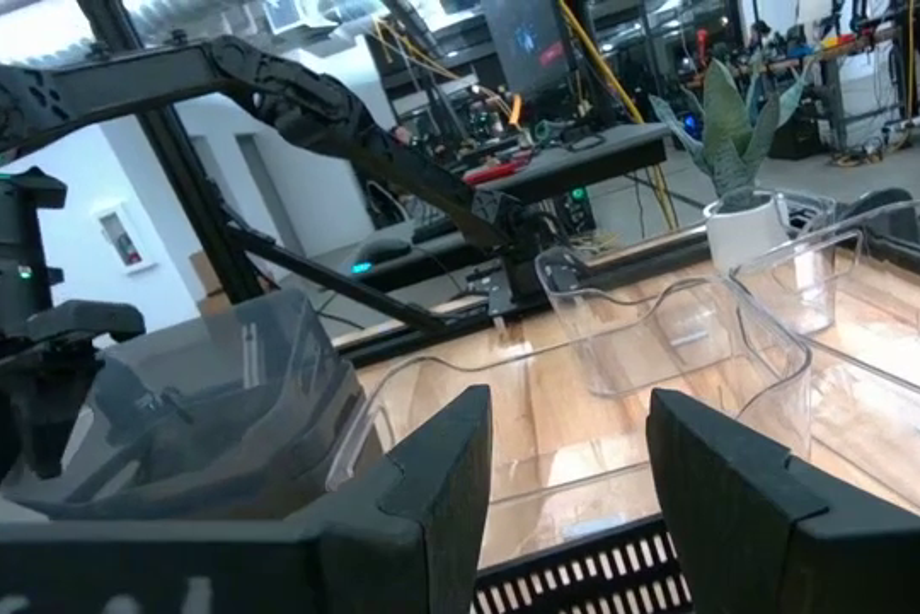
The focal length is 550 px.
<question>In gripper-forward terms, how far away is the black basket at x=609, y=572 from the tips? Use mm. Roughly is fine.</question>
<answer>Approximately 106mm.</answer>
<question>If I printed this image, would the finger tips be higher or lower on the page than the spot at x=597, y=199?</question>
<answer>In the image, the finger tips appear lower than the spot at x=597, y=199.</answer>
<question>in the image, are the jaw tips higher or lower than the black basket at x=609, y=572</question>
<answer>In the image, the jaw tips appear higher than the black basket at x=609, y=572.</answer>
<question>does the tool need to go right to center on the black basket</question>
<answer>Yes</answer>
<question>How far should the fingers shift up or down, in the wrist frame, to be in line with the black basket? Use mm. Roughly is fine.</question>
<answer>Move 154mm down.</answer>
